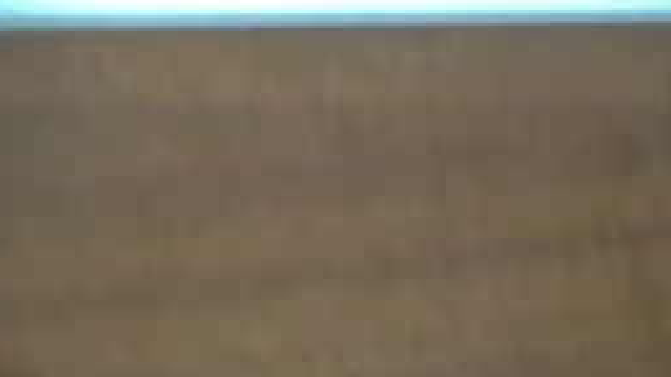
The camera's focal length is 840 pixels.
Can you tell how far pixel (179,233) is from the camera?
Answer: 30.0 cm.
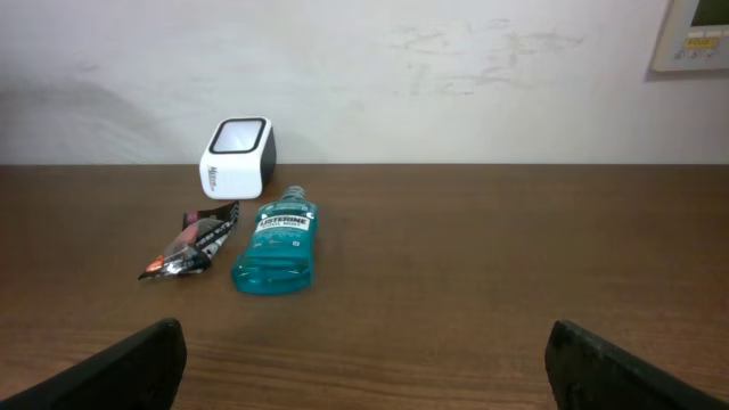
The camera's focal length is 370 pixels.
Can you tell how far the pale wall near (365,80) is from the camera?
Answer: 57.8 cm.
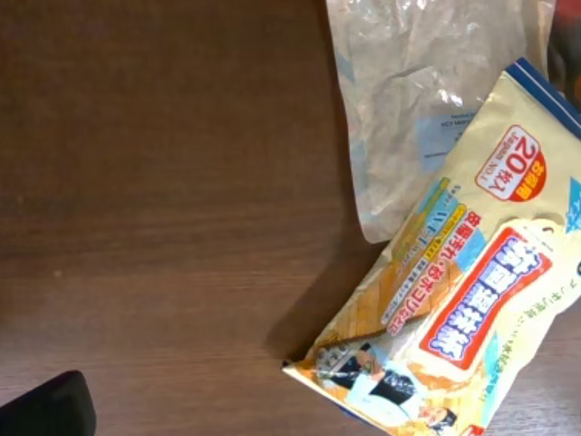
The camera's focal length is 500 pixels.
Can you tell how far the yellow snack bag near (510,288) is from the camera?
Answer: 27.3 cm.
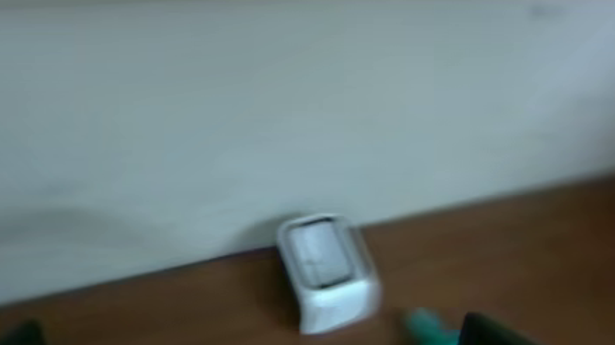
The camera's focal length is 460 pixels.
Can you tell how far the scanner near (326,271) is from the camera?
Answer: 54.5 cm.
